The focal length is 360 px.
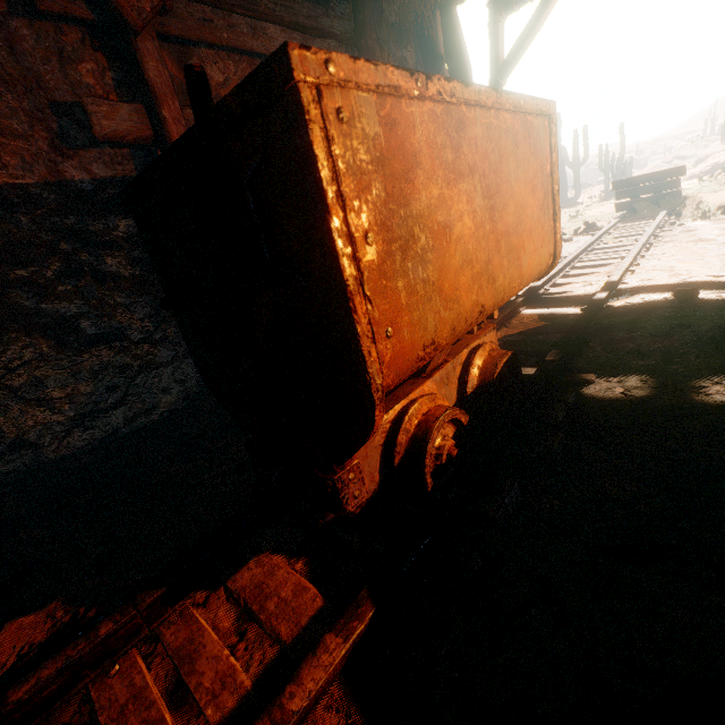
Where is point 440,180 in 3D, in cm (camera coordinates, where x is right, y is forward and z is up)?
(21, 98, 49)

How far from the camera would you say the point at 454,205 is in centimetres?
105

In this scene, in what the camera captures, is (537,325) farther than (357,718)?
Yes

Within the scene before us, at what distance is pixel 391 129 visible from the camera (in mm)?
823

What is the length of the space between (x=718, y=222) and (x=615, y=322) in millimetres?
4572

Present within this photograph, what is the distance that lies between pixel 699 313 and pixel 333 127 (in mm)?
2960

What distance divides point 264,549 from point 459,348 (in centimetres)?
123

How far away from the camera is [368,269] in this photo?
2.63 ft

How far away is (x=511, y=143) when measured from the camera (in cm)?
130

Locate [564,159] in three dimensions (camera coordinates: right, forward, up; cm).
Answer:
(1296, 2323, 1303)

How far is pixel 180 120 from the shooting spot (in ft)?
8.54

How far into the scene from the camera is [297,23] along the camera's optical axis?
3.45 meters

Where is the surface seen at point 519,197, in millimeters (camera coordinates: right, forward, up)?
(602, 1392, 633)

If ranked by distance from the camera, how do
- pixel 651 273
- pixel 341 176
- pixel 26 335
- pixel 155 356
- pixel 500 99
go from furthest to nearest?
pixel 651 273
pixel 155 356
pixel 26 335
pixel 500 99
pixel 341 176

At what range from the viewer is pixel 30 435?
9.64ft

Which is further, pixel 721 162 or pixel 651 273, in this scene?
pixel 721 162

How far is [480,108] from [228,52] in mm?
3337

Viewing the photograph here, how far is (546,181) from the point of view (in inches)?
63.1

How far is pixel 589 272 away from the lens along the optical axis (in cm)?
436

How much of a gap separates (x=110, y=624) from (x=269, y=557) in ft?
1.77

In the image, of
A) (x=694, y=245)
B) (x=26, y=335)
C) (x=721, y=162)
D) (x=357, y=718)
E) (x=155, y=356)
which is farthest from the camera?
(x=721, y=162)

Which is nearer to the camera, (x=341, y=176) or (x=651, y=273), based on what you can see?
(x=341, y=176)

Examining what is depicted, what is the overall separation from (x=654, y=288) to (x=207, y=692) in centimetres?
400
